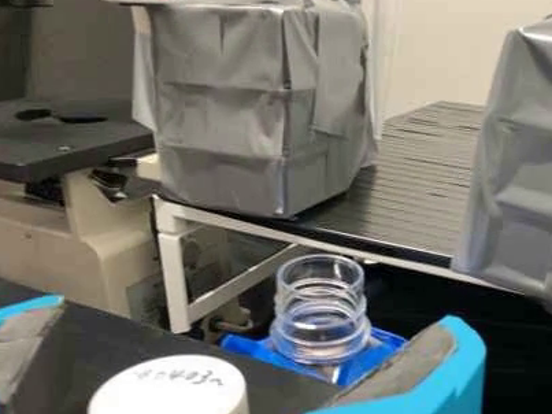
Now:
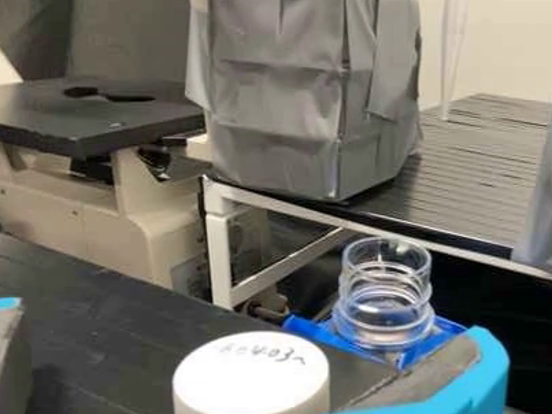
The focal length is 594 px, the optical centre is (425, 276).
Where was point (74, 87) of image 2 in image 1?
[26, 109]
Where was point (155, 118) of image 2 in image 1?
[103, 140]
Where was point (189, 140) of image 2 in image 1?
[139, 160]
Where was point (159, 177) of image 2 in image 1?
[114, 197]
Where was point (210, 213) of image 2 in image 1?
[162, 232]
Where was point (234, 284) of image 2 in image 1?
[191, 300]
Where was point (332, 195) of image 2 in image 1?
[279, 211]
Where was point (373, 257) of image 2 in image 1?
[307, 274]
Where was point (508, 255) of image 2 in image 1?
[448, 265]
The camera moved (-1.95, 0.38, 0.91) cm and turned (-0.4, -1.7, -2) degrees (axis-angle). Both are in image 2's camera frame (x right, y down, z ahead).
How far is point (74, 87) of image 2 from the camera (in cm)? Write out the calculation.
In image 1: (26, 109)
Lens distortion: too large to triangulate
Depth by eye: about 48.1 cm
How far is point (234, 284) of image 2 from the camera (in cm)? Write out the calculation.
In image 1: (191, 300)
Lens distortion: small
Corrected for the turn = (191, 300) rotated by (0.4, 1.7, 2) degrees = (211, 288)
Parallax in x = 211 - 234 = -23 px
Pixels from centre = 211 - 425 = -214 px
Depth = (focal length * move right - pixels from centre * move ahead) / parallax = (594 * (-1.95) - (-214) * 0.91) / (-23) = (-1158.3 - (-194.74)) / (-23) = -963.56 / (-23) = 41.9 cm
